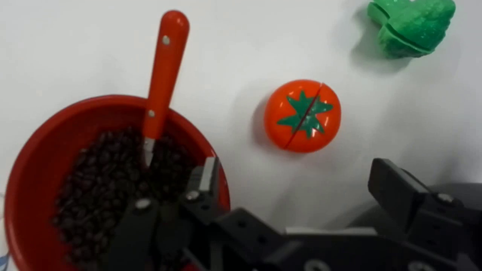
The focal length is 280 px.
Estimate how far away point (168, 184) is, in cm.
23.3
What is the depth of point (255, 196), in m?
0.246
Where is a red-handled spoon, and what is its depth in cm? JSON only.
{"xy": [163, 75], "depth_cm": 17.3}
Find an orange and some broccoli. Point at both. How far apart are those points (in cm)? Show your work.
Orange: at (301, 131), depth ≈ 19.7 cm
Broccoli: at (418, 29), depth ≈ 19.5 cm
Gap across the image ≈ 10.9 cm
Depth gap = 19.7 - 19.5 = 0.2 cm
Straight-line distance = sqrt(gap across the image^2 + depth gap^2) = sqrt(10.9^2 + 0.2^2) = 10.9 cm
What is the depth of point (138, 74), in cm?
26.0
